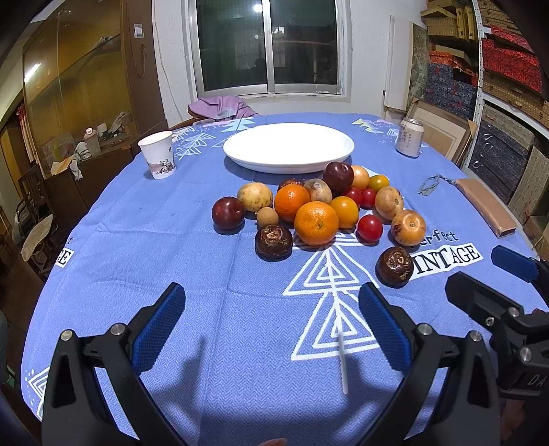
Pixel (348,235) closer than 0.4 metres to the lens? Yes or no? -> Yes.
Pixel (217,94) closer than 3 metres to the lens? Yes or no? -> Yes.
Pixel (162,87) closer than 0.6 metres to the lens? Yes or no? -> No.
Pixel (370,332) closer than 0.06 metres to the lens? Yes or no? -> No.
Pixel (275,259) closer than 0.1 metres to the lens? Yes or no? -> No.
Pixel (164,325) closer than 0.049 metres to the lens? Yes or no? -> No.
